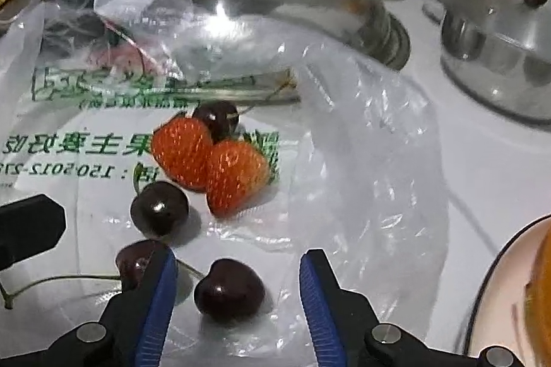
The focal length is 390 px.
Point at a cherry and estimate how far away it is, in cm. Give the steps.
Position in the image: (230, 292)
Opposite edges: (206, 275), (256, 313)
Size in the image = sqrt((256 - 206)^2 + (313 - 275)^2) = 63 px
Physical size: about 2.4 cm
Depth = focal length * physical size / size in the image = 390 * 2.4 / 63 = 14.9 cm
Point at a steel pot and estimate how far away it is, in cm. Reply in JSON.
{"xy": [531, 65], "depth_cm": 21.2}
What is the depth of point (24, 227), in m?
0.105
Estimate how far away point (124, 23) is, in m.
0.262
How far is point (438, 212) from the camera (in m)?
0.131
